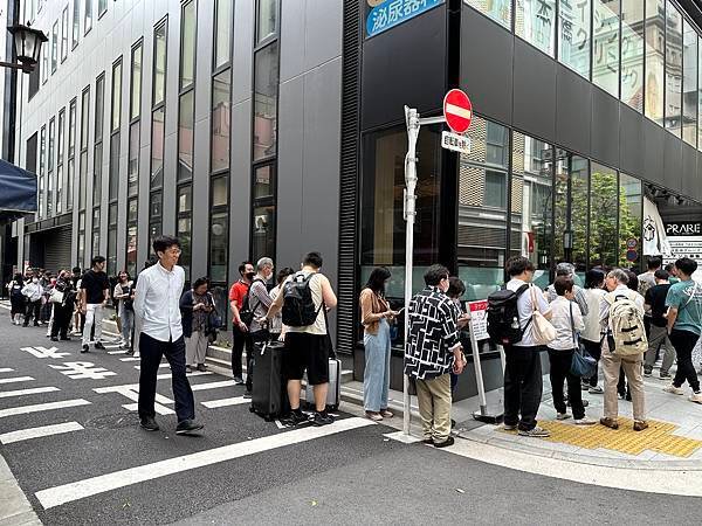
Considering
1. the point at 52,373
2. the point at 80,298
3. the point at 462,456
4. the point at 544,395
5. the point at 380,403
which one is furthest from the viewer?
the point at 80,298

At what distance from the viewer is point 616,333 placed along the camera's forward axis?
6.09 metres

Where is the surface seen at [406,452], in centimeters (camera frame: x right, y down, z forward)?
(55, 188, 537)

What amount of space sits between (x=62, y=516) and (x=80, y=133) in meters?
22.6

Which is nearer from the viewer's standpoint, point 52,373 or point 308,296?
point 308,296

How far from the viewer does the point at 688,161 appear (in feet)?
52.5

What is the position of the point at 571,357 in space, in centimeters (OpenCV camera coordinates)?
(256, 109, 631)

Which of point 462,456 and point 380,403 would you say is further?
point 380,403

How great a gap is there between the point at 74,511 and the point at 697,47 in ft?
65.3

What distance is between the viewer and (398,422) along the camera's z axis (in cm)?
645

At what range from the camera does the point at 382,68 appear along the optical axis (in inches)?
335

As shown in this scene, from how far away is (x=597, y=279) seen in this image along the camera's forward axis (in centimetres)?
726

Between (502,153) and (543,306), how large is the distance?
3.51 metres

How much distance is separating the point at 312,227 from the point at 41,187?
2510 centimetres

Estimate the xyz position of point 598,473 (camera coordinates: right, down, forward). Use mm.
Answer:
(2253, 1923, 4949)

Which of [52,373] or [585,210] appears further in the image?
[585,210]

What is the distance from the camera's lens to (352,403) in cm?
723

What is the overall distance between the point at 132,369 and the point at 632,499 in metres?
8.16

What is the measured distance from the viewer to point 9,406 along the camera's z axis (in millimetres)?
6984

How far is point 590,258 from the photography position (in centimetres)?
1122

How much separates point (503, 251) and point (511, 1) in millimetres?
4071

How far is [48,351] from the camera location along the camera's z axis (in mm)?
11977

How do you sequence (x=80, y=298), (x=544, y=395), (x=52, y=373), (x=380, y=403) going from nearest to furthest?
(x=380, y=403) < (x=544, y=395) < (x=52, y=373) < (x=80, y=298)
